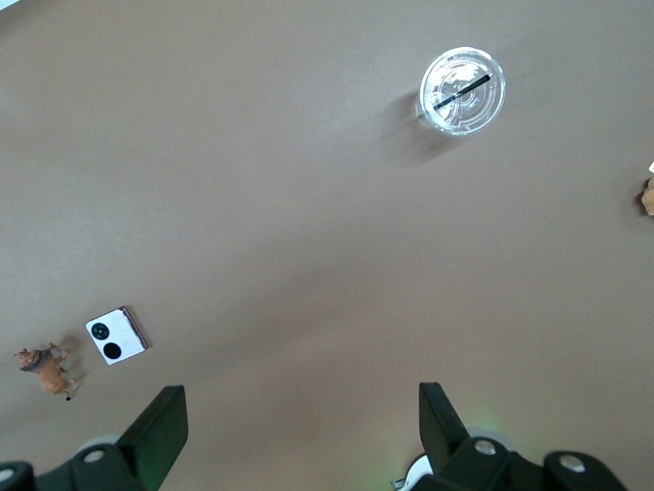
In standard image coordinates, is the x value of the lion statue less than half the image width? yes
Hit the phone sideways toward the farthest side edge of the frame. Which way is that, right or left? right
